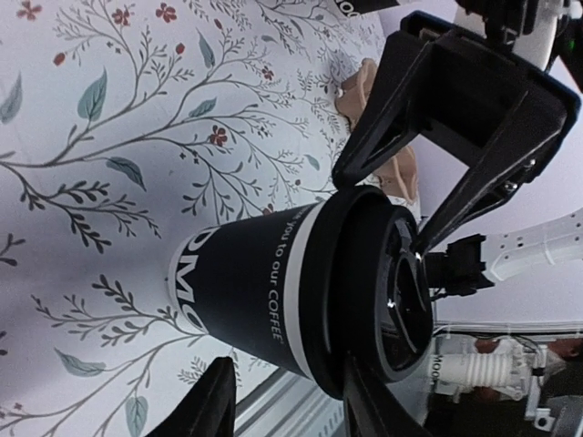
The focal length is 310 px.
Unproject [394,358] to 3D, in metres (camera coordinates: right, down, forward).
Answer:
(0.038, 0.052, 0.100)

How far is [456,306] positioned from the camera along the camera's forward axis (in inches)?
26.48

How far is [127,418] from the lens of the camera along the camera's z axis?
0.129 meters

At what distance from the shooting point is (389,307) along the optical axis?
0.332 feet

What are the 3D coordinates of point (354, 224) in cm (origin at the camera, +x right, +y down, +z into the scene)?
(2.2, 0.4, 10.2)

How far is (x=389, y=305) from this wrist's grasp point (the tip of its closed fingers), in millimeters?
41

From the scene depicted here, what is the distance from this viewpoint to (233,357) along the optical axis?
7.73 inches

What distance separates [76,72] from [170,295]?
0.133m

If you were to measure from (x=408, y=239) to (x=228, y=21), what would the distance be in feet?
0.705

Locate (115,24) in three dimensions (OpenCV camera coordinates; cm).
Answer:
(-10.2, -11.1, 13.9)

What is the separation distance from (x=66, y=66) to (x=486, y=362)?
850 mm

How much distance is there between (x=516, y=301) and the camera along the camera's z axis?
0.577 meters

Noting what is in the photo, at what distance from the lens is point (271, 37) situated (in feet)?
0.846

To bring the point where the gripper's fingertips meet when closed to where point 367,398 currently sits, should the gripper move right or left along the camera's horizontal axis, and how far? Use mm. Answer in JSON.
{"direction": "right", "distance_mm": 20}

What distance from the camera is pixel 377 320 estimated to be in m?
0.087

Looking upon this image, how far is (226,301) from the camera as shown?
12.0cm

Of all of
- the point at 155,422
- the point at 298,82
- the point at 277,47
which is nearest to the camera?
the point at 155,422

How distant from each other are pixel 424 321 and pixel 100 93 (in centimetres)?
19.4

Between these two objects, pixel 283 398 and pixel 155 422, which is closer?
pixel 155 422

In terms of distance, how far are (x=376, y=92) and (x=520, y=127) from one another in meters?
0.063

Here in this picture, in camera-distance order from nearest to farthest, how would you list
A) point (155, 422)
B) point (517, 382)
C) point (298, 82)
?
point (155, 422), point (298, 82), point (517, 382)

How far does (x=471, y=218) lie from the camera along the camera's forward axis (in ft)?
0.421

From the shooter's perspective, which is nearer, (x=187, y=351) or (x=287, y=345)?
(x=287, y=345)

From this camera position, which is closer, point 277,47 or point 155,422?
point 155,422

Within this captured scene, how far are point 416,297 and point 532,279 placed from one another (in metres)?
0.667

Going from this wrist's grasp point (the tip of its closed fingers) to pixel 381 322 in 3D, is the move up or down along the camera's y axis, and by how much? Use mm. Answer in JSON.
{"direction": "up", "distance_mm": 17}

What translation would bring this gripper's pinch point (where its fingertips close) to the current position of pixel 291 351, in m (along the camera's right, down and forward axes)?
(0.000, -0.006, 0.003)
